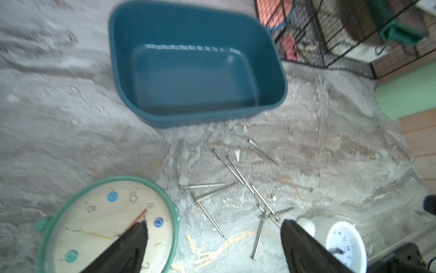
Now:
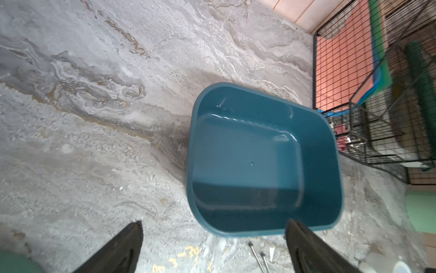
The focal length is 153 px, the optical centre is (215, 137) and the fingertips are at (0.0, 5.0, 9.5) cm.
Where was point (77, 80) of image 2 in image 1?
[4, 39]
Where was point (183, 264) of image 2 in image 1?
[151, 174]
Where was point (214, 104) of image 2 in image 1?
[136, 31]
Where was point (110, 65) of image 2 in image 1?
[34, 21]
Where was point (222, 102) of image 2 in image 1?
[144, 27]
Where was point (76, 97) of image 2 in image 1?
[8, 54]
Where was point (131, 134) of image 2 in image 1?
[72, 77]
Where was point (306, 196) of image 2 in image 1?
[263, 102]
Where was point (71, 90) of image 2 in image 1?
[2, 49]
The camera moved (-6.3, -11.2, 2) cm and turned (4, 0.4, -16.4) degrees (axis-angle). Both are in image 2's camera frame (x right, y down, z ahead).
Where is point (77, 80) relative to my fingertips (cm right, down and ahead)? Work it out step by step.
In image 1: (4, 39)
Lens distortion: small
Corrected for the turn = (4, 39) rotated by (-4, -0.4, 16.4) degrees = (46, 0)
Disparity in y = 0 − 80 = -80 px
Pixels from centre = 0 − 137 = -137 px
Depth = (focal length × move down − pixels from centre × move ahead) / disparity = (153 × (-11.2) − (-137) × 2) / (-80) = (-1713.6 − (-274)) / (-80) = -1439.6 / (-80) = 18.0 cm
Right of the camera ≈ -16.3 cm
Down from the camera ≈ -6.4 cm
From the fingertips = (right, down, depth) − fingertips = (-16.3, -6.4, 18.0) − (0.0, 5.0, 9.5) = (-16.3, -11.4, 8.5) cm
Between the fingers? no
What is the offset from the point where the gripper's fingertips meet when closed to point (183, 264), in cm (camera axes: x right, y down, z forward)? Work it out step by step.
In image 1: (151, 174)
Lens distortion: small
Corrected for the turn = (151, 174) rotated by (-4, -0.4, 16.4) degrees = (139, 165)
Disparity in y = 165 − 264 = -99 px
Pixels from centre = 165 − 137 = 28 px
Depth = (focal length × move down − pixels from centre × move ahead) / disparity = (153 × (-11.2) − 28 × 2) / (-99) = (-1713.6 − 56) / (-99) = -1769.6 / (-99) = 17.9 cm
Right of the camera ≈ -3.7 cm
Down from the camera ≈ 13.9 cm
From the fingertips = (right, down, depth) − fingertips = (-3.7, 13.9, 17.9) − (0.0, 5.0, 9.5) = (-3.7, 8.9, 8.4) cm
Between the fingers? no
